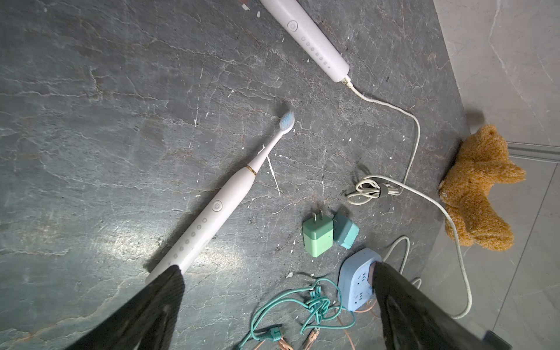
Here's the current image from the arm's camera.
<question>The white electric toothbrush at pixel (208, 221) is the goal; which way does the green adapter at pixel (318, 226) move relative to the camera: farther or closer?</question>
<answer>Closer.</answer>
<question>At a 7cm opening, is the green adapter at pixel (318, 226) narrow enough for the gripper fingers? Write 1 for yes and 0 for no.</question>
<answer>1</answer>
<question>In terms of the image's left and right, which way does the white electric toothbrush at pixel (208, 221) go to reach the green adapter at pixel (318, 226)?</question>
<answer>Right.</answer>
